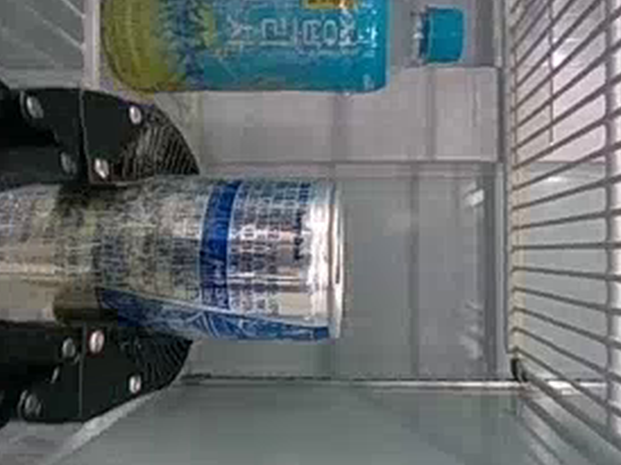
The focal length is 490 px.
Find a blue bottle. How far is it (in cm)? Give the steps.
Location: (198, 35)
Endpoints: (103, 37), (463, 37)
Size in the image = 463 - 103 = 360 px
Actual size ~ 20.4 cm
Depth = focal length * actual size / size in the image = 490 * 20.4 / 360 = 27.8 cm
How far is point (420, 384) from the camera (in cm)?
40.2
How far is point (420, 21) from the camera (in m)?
0.290
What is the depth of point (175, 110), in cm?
41.1
